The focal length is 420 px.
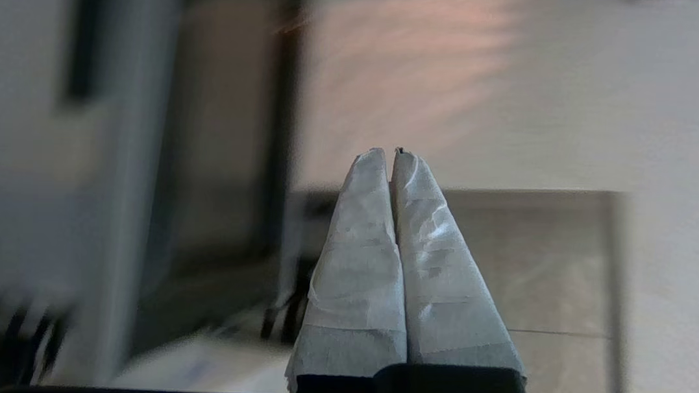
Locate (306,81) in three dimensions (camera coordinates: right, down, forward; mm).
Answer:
(-52, -140, 504)

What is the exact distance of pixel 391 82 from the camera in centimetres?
48.2

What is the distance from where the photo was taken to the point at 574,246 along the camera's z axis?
1.473 feet

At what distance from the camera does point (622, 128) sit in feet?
1.41

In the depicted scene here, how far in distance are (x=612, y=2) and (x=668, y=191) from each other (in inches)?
8.14

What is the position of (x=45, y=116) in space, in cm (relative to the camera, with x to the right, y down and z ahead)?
(-42.0, -11.1, 56.7)

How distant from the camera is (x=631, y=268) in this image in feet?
1.41

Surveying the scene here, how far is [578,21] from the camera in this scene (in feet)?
1.46

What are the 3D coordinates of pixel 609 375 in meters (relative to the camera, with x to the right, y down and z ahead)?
(0.274, 0.189, 0.442)

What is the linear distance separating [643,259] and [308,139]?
0.38m

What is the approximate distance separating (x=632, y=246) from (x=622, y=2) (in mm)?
257

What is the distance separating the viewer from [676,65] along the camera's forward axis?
16.64 inches

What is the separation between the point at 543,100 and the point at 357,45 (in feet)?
0.72

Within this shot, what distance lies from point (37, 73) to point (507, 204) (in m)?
0.64

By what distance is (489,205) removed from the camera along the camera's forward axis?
0.48 metres

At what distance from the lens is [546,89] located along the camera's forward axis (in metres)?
0.45

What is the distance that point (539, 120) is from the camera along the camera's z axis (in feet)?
1.47

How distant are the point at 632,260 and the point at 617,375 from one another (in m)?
0.12
